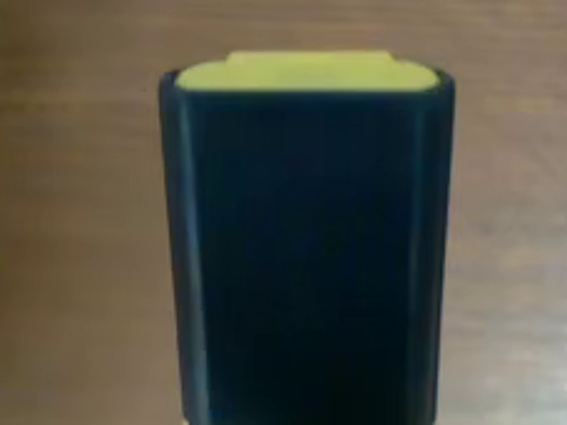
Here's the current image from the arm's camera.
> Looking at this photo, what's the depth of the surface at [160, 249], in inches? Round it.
I'd estimate 10 in.
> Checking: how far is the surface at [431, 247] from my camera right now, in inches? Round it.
Around 3 in.
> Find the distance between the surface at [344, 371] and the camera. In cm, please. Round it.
Roughly 7 cm from the viewpoint.
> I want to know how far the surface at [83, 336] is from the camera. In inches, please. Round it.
Roughly 10 in.
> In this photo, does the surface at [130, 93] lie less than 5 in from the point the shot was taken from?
no
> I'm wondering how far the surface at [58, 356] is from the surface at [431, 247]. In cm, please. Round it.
Estimated: 22 cm.
